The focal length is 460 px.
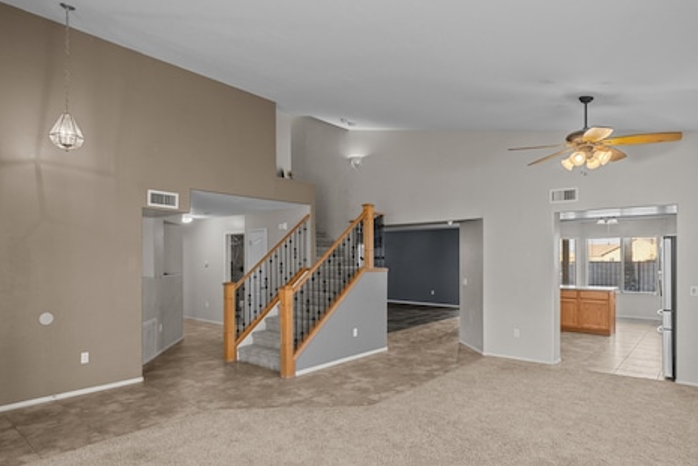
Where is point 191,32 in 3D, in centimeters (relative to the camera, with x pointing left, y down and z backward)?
(157, -198, -459)

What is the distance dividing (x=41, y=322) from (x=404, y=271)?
1197 cm

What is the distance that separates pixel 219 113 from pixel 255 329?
3.36m

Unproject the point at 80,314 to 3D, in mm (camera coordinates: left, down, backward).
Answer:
(3071, 937, -5057)

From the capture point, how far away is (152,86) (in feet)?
19.0

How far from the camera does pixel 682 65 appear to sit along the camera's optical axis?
3.56 metres

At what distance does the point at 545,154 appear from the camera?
22.5 feet

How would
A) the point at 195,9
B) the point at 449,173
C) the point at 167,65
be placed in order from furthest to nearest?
1. the point at 449,173
2. the point at 167,65
3. the point at 195,9

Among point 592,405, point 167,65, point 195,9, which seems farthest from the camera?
point 167,65

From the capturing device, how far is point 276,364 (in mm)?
6122

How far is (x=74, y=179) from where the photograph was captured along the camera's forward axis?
16.6 feet

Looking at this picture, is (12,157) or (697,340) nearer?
(12,157)

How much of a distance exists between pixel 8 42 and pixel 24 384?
139 inches

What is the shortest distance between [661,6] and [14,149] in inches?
219

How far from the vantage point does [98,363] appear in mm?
5173

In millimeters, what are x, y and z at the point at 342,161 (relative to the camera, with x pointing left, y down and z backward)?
(144, -1457, -9577)

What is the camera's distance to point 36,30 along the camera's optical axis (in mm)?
4873

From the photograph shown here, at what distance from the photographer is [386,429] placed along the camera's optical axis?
400cm

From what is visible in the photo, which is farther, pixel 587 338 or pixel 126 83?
pixel 587 338

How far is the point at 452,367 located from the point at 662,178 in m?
3.57

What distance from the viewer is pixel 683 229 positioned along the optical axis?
5.72m

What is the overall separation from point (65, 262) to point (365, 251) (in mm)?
4061

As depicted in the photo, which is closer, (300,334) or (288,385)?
(288,385)
